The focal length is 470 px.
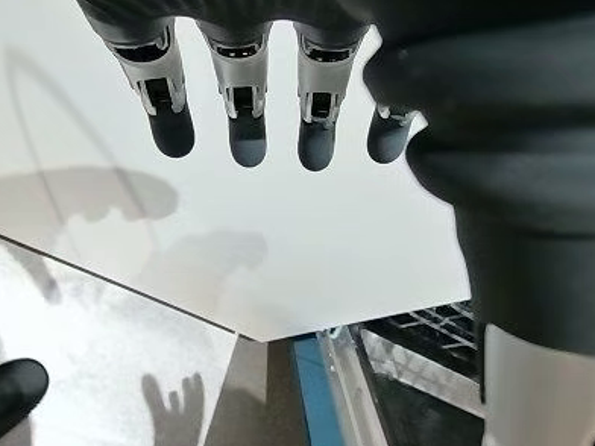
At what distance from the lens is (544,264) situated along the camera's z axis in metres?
0.063

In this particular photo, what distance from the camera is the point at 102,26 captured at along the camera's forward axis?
0.101m

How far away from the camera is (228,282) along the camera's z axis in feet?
1.957

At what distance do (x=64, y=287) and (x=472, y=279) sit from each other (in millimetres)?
680

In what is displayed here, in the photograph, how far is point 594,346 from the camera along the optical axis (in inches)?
2.55

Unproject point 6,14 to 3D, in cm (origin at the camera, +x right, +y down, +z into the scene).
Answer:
(-19.0, -13.6, 31.0)

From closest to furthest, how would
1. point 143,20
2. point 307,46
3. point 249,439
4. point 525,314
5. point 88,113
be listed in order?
1. point 525,314
2. point 143,20
3. point 307,46
4. point 88,113
5. point 249,439

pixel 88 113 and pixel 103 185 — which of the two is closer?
pixel 88 113

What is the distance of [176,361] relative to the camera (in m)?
0.691

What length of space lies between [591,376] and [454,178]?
1.37 inches

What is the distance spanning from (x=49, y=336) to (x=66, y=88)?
397mm

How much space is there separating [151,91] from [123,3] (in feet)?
0.199

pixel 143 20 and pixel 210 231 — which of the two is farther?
pixel 210 231

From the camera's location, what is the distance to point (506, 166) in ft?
0.189

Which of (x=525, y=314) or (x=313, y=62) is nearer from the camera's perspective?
(x=525, y=314)

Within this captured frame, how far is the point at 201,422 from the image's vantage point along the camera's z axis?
67.7 centimetres

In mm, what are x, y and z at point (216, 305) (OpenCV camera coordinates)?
(-117, 120, 671)

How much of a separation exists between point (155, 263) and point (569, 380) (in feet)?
1.838

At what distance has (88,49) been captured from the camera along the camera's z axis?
321 millimetres

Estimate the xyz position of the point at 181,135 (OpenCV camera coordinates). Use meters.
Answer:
(-0.042, -0.031, 0.172)

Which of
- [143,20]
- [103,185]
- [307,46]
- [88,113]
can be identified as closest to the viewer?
[143,20]

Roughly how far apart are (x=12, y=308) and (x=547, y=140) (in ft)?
2.281

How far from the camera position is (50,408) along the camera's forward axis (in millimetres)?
587
